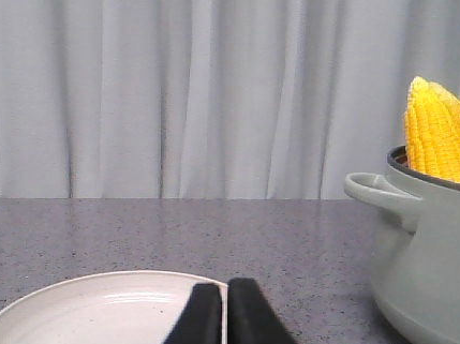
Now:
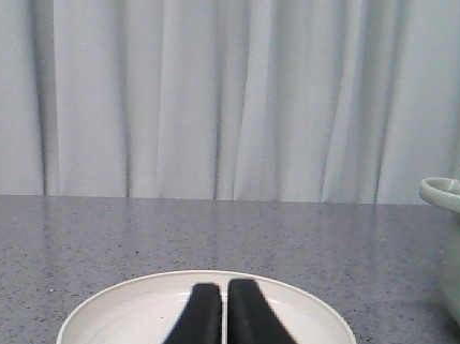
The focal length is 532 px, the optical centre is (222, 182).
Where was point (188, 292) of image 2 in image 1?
[120, 293]
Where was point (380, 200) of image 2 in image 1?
[323, 196]
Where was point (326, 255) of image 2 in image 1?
[266, 252]
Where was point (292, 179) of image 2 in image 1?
[237, 177]
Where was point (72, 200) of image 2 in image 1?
[11, 202]
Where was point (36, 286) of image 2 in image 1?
out of view
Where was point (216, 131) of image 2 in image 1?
[159, 129]
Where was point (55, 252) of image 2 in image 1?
out of view
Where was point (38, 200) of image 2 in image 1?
out of view
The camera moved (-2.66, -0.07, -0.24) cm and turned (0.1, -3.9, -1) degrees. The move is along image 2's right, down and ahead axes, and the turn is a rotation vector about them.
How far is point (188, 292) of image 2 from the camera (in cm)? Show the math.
Match in image 1: (120, 293)
Lens distortion: small
Corrected for the turn = (120, 293) rotated by (-0.1, 3.9, 1) degrees = (155, 291)
Disparity in x = 155 - 188 = -33 px
Pixels from centre = 155 - 222 = -67 px
Depth = (focal length · move right - pixels from centre · move ahead) / disparity = (532 · (-2.66) - (-67) · (-0.24)) / (-33) = (-1415.12 - 16.08) / (-33) = -1431.2 / (-33) = 43.4 cm
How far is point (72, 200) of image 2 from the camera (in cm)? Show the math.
Match in image 1: (11, 202)
Lens distortion: small
Corrected for the turn = (11, 202) rotated by (-0.1, 3.9, 1) degrees = (52, 199)
Disparity in x = 52 - 72 = -20 px
Pixels from centre = 52 - 222 = -170 px
Depth = (focal length · move right - pixels from centre · move ahead) / disparity = (532 · (-2.66) - (-170) · (-0.24)) / (-20) = (-1415.12 - 40.8) / (-20) = -1455.92 / (-20) = 72.8 cm
